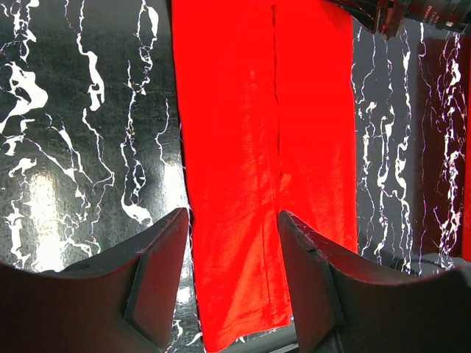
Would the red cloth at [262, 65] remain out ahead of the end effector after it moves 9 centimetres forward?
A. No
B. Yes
B.
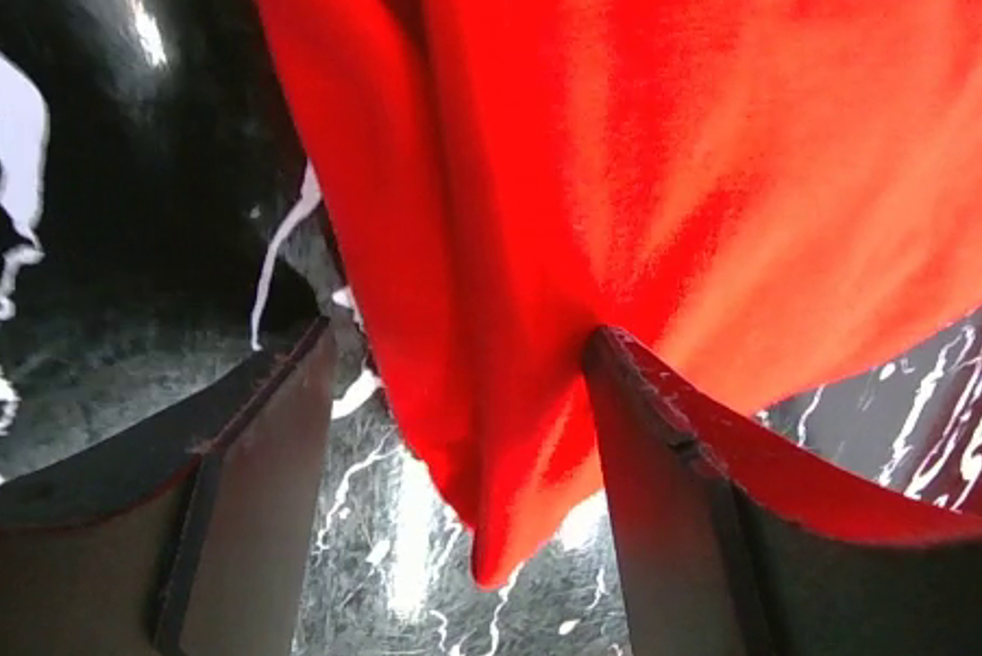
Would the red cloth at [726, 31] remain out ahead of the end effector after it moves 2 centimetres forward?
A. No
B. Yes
B.
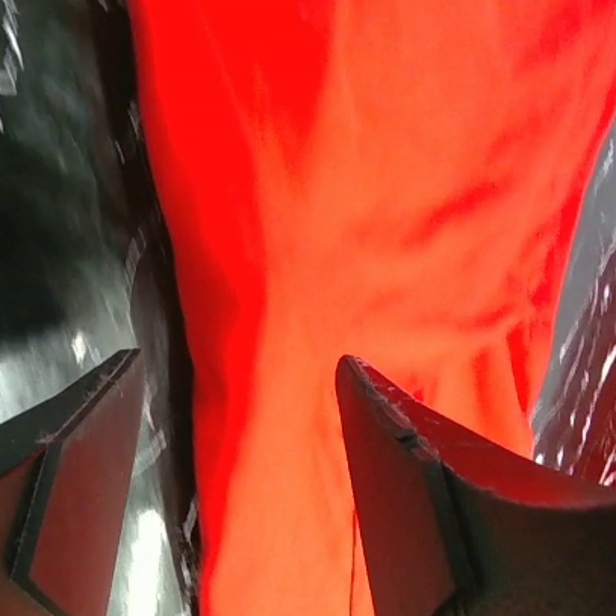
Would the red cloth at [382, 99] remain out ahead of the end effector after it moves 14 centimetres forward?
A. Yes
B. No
B.
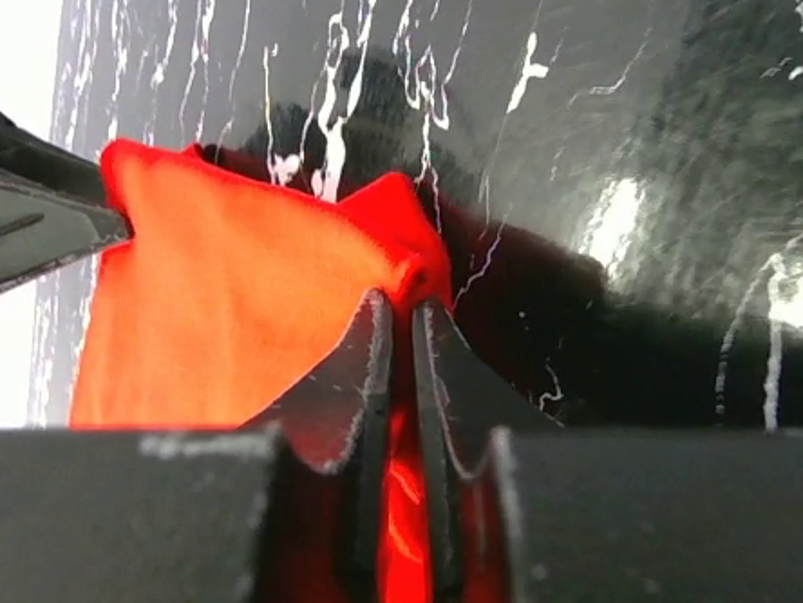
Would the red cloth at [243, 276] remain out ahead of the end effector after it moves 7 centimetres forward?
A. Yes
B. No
B.
